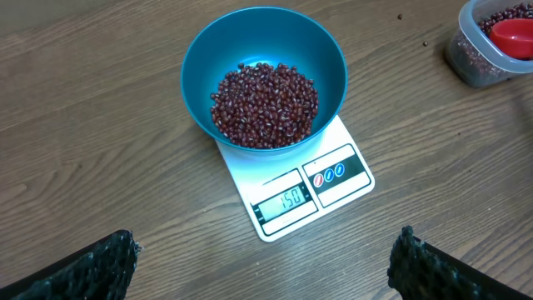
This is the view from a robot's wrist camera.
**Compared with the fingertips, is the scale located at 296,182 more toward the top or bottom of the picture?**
Top

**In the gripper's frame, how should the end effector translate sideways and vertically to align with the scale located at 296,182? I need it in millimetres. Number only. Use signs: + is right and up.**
[+34, -103]

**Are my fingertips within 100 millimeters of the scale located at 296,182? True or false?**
False

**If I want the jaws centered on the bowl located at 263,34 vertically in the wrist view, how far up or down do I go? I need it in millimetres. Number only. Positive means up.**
+55

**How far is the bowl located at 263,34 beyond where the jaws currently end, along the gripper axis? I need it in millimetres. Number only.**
282

